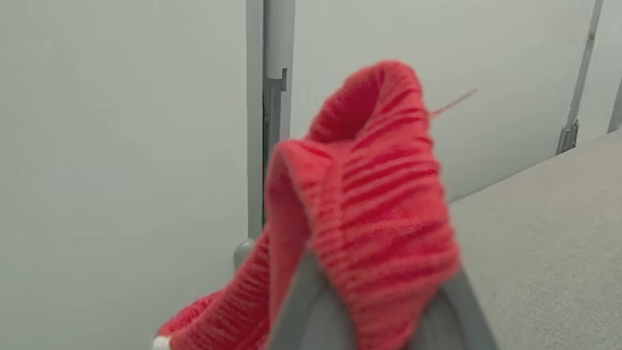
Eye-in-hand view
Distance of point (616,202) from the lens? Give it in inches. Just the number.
26.5
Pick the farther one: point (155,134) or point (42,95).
point (155,134)
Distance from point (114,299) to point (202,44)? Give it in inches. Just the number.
13.4
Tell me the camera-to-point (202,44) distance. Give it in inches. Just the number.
25.8
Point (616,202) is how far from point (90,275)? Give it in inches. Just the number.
27.0
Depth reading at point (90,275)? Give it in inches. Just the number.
26.6
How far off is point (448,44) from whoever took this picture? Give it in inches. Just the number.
37.4
